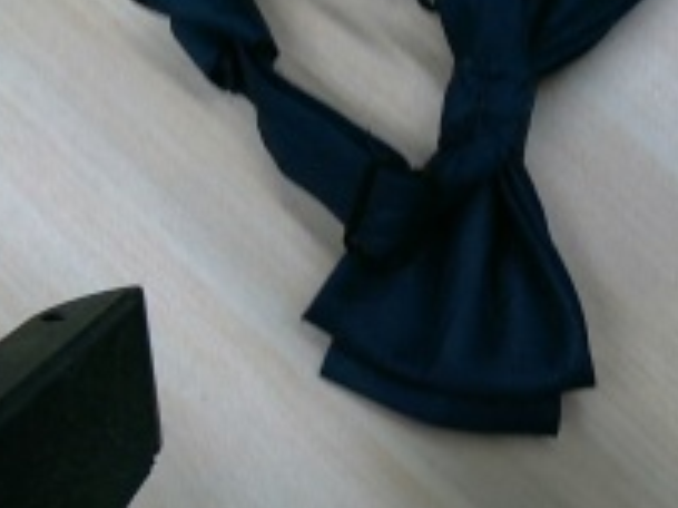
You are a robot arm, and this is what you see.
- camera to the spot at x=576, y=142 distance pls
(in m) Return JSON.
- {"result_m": 0.144}
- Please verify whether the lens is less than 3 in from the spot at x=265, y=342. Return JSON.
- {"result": false}
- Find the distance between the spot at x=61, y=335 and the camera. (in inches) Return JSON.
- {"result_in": 3.2}
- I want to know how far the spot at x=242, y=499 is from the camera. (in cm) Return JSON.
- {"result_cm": 15.2}
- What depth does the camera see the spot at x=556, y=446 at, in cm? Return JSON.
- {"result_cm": 14.2}
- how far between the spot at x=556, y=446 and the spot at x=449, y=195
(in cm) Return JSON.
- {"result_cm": 5.6}
